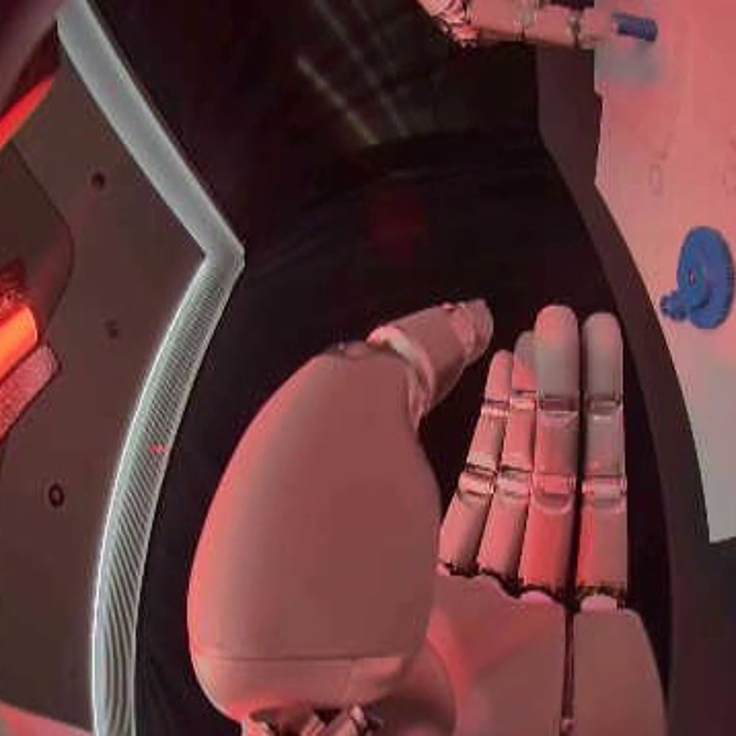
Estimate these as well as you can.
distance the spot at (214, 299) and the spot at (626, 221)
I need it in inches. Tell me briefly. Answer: Best guess: 79.5 in.
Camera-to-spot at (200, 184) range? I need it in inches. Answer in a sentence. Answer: I'd estimate 64.6 in.
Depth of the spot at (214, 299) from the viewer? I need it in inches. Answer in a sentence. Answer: It's about 68.3 in away.
